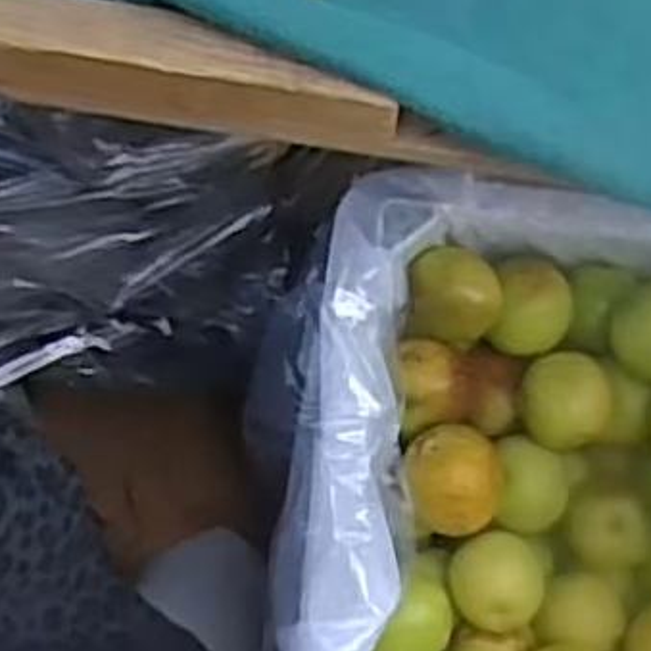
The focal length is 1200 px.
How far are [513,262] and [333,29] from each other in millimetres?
184

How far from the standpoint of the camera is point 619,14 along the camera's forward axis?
1.037ft

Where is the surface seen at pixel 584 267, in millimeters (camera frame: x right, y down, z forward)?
(104, -23, 476)

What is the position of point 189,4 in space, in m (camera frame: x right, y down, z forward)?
(-0.032, -0.076, 0.290)

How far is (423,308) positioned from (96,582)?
162 millimetres

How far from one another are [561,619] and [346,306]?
14.8 centimetres

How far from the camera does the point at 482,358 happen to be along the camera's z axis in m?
0.472

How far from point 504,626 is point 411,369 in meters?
0.100

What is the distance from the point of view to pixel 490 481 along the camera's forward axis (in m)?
0.434

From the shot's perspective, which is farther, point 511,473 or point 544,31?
point 511,473

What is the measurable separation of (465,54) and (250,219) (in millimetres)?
170

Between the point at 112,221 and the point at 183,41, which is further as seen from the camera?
the point at 112,221

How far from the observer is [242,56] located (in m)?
0.297

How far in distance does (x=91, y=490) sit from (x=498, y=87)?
34.5cm

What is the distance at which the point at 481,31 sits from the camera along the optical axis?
0.310 meters

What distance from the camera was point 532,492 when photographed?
1.477 ft

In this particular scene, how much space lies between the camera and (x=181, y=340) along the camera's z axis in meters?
0.499

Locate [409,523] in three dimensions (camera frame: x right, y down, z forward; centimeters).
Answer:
(3.0, 7.0, 42.5)

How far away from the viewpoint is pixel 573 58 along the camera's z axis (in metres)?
0.312

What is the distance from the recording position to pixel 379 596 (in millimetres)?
414
